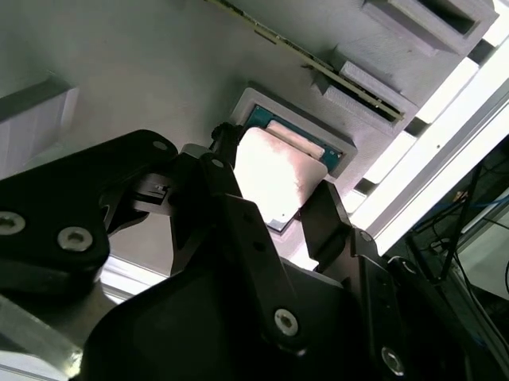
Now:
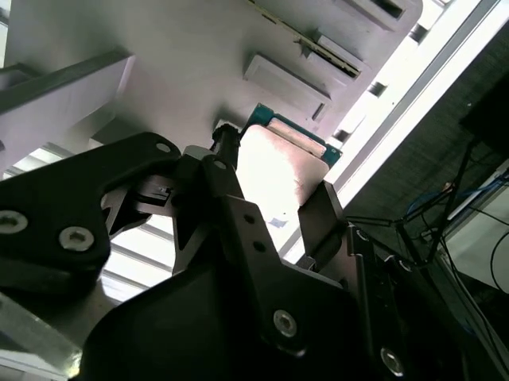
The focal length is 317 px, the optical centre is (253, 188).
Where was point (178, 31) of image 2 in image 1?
[135, 53]
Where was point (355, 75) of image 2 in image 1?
[394, 119]
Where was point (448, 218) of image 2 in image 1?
[462, 231]
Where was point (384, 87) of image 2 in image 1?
[427, 125]
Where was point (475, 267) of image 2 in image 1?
[488, 278]
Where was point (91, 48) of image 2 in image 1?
[16, 77]
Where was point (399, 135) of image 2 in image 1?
[443, 185]
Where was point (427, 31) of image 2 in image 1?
[494, 49]
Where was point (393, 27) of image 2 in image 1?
[457, 48]
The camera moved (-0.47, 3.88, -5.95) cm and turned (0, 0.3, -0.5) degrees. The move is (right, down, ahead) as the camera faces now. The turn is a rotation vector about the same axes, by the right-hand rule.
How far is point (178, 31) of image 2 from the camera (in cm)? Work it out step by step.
Match in image 1: (135, 53)
Lens distortion: small
With the camera's turn undone = (135, 53) rotated by (0, -0.3, 0.5) degrees = (134, 52)
Shift in x = 134 − 178 = -44 px
Pixels from centre = 134 − 253 = -119 px
Depth = (focal length × move right − pixels from centre × move ahead) ÷ shift = (317 × (-0.47) − (-119) × (-5.95)) ÷ (-44) = (-148.99 − 708.05) ÷ (-44) = -857.04 ÷ (-44) = 19.5 cm
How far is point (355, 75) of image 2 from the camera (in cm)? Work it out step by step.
Match in image 1: (394, 119)
Lens distortion: small
With the camera's turn undone = (394, 119) rotated by (0, -0.3, 0.5) degrees = (393, 120)
Shift in y = 120 − 75 = 45 px
Pixels from centre = 120 − 188 = -68 px
Depth = (focal length × move down − pixels from centre × move ahead) ÷ shift = (317 × 3.88 − (-68) × (-5.95)) ÷ 45 = (1229.96 − 404.6) ÷ 45 = 825.36 ÷ 45 = 18.3 cm
